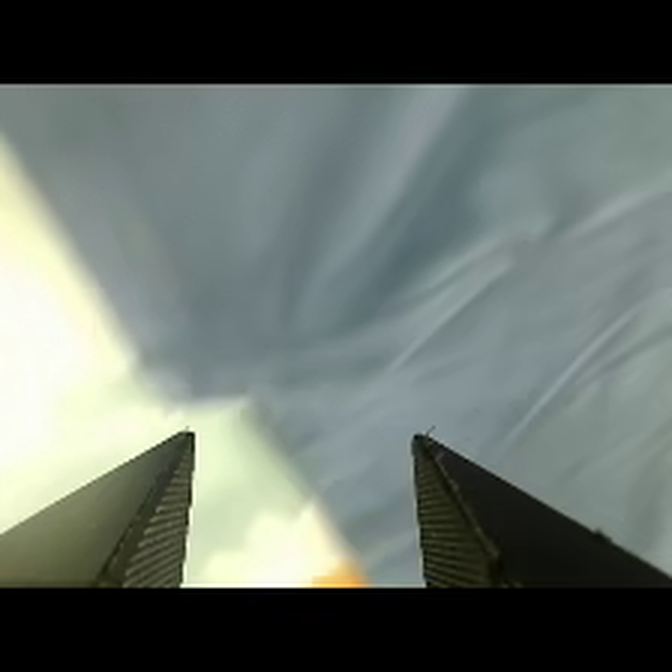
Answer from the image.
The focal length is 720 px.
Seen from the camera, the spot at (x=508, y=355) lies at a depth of 0.221 m.
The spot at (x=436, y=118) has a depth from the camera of 0.169 m.
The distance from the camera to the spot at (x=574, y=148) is 0.183 m.
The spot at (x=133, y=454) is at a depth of 0.207 m.
